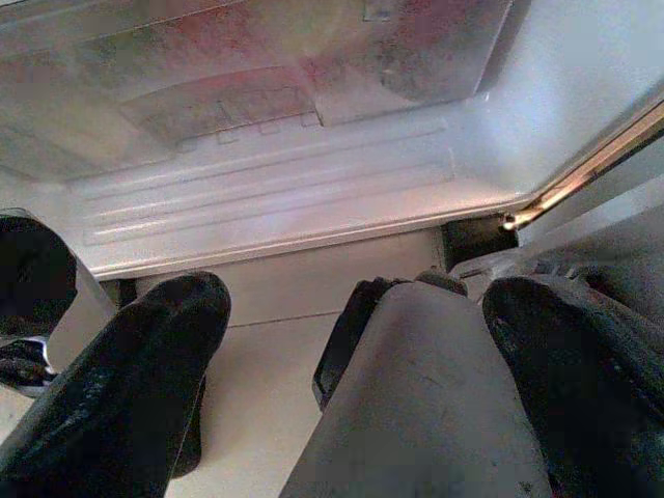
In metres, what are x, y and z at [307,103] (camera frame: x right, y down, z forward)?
(-0.022, -0.133, 0.398)

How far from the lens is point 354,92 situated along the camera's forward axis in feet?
1.268

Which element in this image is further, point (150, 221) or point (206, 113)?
point (150, 221)

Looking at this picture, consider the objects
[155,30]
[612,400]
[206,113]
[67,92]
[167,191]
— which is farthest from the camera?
[167,191]

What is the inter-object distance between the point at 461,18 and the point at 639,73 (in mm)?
130

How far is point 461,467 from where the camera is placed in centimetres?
7.4

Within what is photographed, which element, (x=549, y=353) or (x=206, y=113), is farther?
(x=206, y=113)

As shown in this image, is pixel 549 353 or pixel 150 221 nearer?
pixel 549 353

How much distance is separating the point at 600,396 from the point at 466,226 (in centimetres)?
40.6

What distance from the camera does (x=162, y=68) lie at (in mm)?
309

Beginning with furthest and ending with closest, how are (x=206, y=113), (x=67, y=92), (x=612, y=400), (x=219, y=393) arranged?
(x=219, y=393), (x=206, y=113), (x=67, y=92), (x=612, y=400)

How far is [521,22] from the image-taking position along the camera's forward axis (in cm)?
31.2

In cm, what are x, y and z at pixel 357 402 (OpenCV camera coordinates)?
(0.6, 3.5, 9.3)

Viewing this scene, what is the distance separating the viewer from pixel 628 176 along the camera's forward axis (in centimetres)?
24.9

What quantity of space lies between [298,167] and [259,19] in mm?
181

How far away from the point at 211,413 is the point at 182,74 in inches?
16.73

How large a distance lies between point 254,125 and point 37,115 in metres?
0.184

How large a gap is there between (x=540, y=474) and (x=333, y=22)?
0.290m

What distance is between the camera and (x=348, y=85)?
1.229 feet

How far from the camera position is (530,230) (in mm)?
402

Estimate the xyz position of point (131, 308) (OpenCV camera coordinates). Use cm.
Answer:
(-3.6, 1.2, 7.6)

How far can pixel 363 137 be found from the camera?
0.430 meters

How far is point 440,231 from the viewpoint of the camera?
492 millimetres
